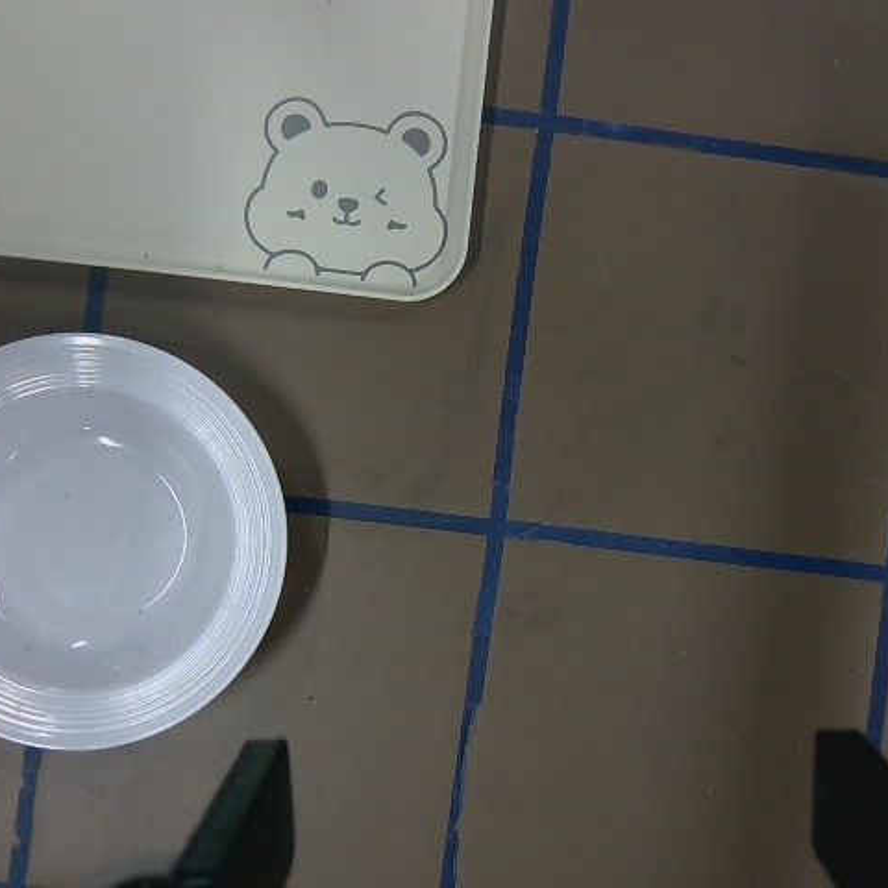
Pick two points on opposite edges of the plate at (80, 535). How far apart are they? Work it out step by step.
True size: about 22.3 cm
Edges: (86, 333), (86, 750)
Size in the image = 750 - 333 = 417 px
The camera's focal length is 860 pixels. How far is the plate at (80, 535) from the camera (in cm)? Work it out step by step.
Depth = focal length * true size / size in the image = 860 * 22.3 / 417 = 46.0 cm
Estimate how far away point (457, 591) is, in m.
0.500
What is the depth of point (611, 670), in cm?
50.3
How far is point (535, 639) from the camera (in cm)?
50.1
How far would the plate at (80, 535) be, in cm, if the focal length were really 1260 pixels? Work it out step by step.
Depth = focal length * true size / size in the image = 1260 * 22.3 / 417 = 67.4 cm
